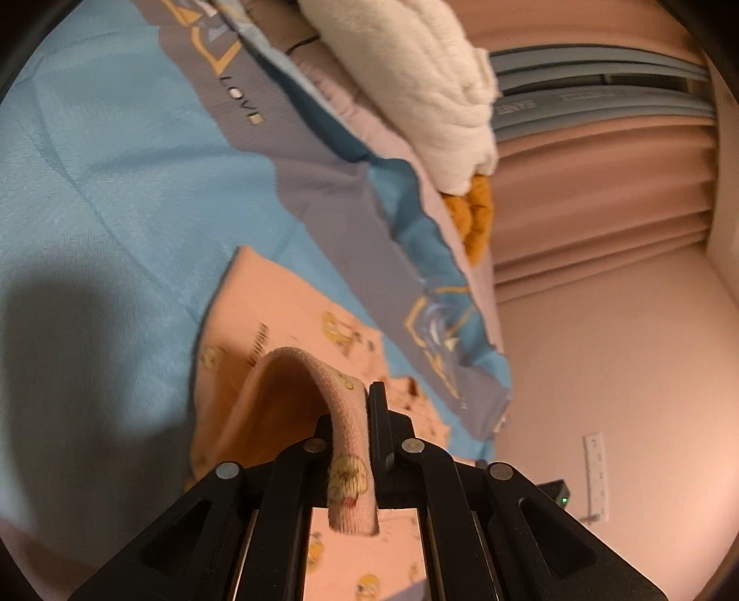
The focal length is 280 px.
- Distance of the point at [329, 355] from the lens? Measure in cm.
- about 18.8 cm
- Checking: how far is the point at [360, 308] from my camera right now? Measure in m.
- about 0.252 m
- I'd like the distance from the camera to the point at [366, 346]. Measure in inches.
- about 9.1 in
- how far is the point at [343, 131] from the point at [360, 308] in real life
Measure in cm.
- about 18.1 cm
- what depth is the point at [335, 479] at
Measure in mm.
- about 61 mm
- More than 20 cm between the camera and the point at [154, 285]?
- no
